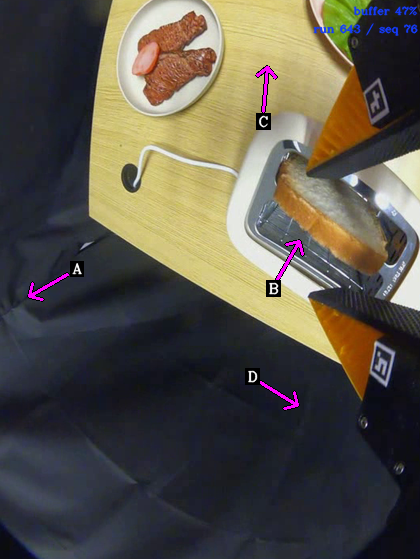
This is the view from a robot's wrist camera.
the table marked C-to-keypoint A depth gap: 412 millimeters
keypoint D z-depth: 750 millimeters
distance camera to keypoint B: 190 millimeters
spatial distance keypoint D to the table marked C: 888 millimeters
